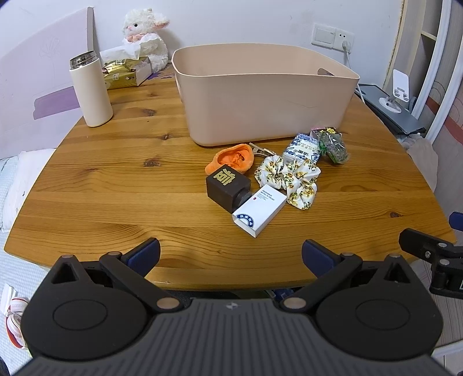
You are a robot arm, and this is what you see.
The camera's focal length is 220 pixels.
Prompt: If the camera image were flipped horizontally, on which side of the green packet seen at (332, 145) would the dark cube seen at (229, 188) appear, left or right?
1. right 2. left
Response: 1

Prompt: Is it false that the beige bin seen at (242, 92) is bigger than the white box seen at (253, 216) in real life?
1. yes 2. no
Response: 2

Prompt: Imagine a barrier running down the right edge of the frame. Which would be nearer to it sideways, the green packet seen at (332, 145) or the dark cube seen at (229, 188)?
1. the dark cube 2. the green packet
Response: 2

